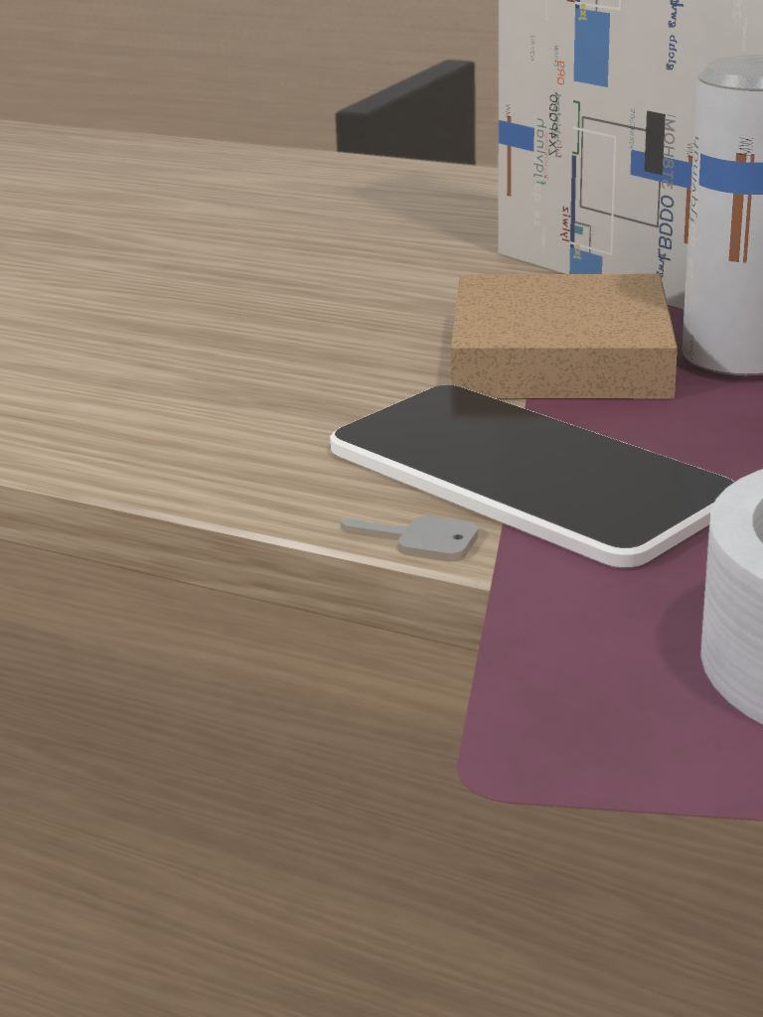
> Give me the direct distance from the surface at (677, 6) to the surface at (523, 164). In cm, please. Leave out the unit.
13.4
> Which one's further back, the box at (563, 337) or the key at (423, 536)?
box
> What's the z-distance of the phone at (535, 474) from the camera? In cm, please. Leave out the unit.
61.3
> whether the surface at (704, 645) is farther from the viewer than the surface at (677, 6)
True or false?
false
> Say whether the surface at (523, 164) is located less than 100 centimeters from the camera that shot this. True or false?
true
> Depth estimate for the surface at (428, 136), please. In cm, please. Leave out the unit.
285.8
